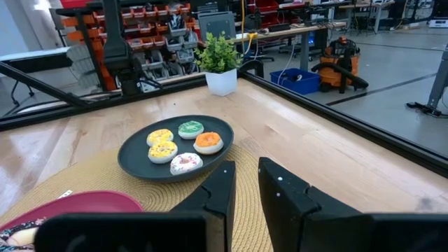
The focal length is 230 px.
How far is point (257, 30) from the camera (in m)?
2.48
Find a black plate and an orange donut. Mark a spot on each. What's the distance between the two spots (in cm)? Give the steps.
Black plate: at (134, 162), depth ~ 37.0 cm
Orange donut: at (207, 139), depth ~ 38.2 cm
Offset across the image ~ 12.4 cm
Depth offset = 38.2 - 37.0 = 1.2 cm
Distance = sqrt(offset across the image**2 + depth offset**2) = sqrt(12.4**2 + 1.2**2) = 12.5 cm
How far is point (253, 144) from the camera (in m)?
0.40
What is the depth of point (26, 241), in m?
0.21
